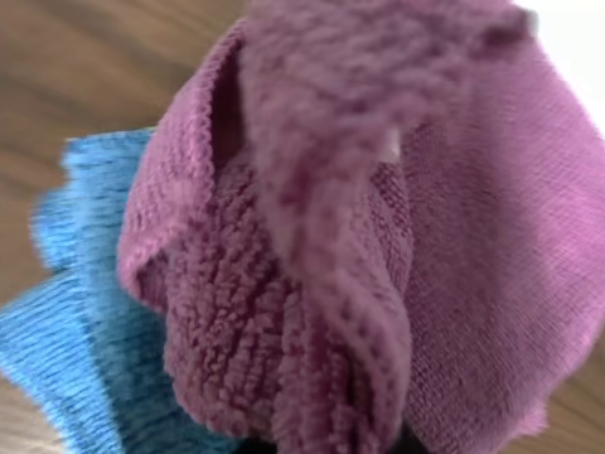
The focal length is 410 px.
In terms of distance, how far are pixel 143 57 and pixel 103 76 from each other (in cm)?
1.9

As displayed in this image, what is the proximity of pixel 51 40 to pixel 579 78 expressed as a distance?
29.2 centimetres

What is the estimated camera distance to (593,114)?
0.855ft

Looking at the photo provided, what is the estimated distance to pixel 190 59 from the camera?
0.198 metres

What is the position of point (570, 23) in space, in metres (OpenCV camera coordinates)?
(0.152, -0.116, 0.219)

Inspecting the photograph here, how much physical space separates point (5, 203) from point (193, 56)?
0.103 m

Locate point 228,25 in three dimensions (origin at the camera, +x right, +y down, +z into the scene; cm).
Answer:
(-3.6, -9.9, 20.5)

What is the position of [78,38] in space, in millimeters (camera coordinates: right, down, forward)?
(-100, -84, 190)

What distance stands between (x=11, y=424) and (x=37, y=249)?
0.068 metres

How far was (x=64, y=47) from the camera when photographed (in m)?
0.188

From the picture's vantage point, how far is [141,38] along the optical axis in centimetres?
19.6

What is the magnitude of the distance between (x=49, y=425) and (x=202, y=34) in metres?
0.182

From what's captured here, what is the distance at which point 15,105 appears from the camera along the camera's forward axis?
18.0cm

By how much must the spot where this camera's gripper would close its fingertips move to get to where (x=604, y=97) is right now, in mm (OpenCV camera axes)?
(189, -118, 154)

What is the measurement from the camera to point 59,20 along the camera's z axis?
0.189 m

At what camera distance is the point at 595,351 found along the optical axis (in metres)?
0.231

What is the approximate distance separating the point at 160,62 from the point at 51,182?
0.072 m

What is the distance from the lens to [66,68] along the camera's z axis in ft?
0.612

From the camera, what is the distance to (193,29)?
201 mm
